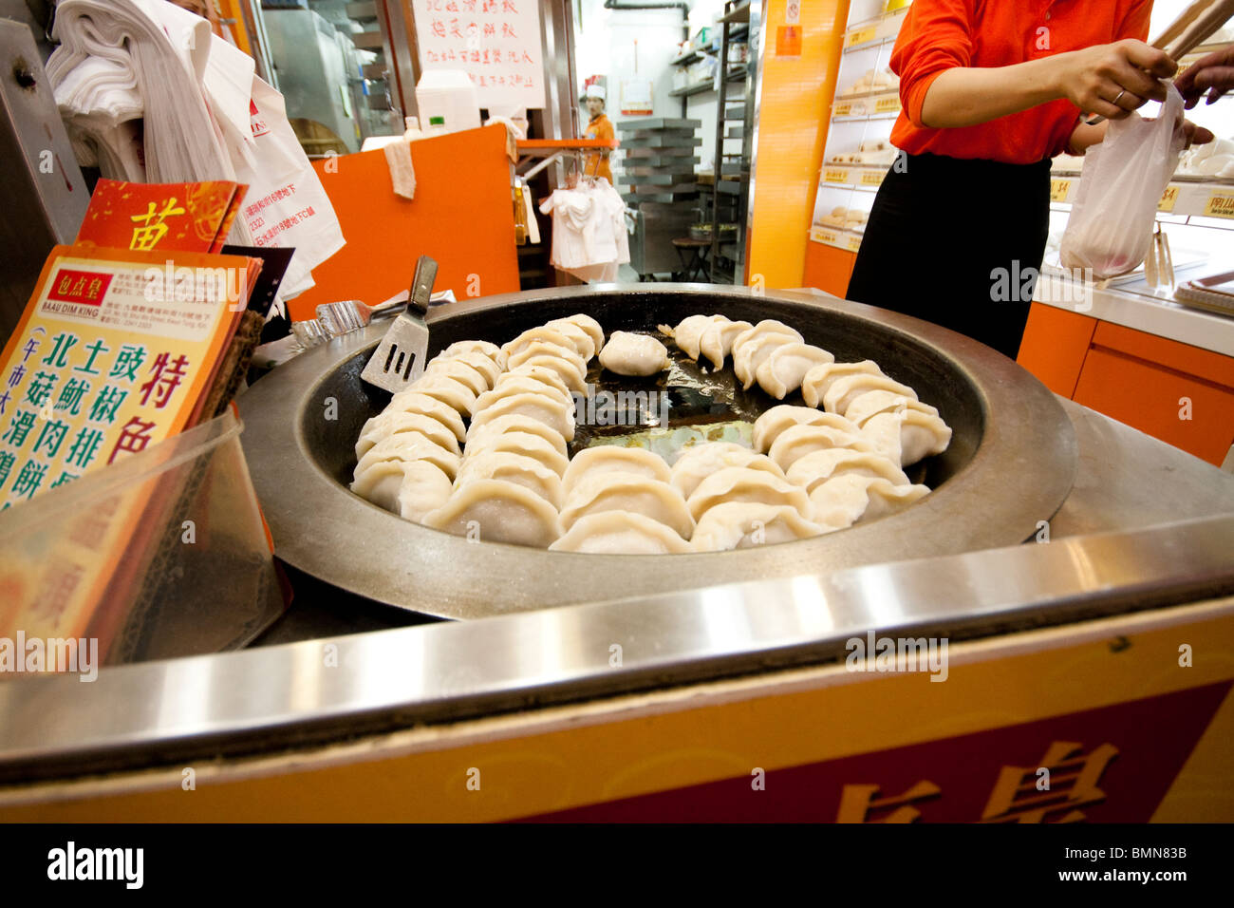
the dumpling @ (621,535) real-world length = 10 centimeters
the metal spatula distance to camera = 81 centimeters
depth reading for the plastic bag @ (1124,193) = 82 centimeters
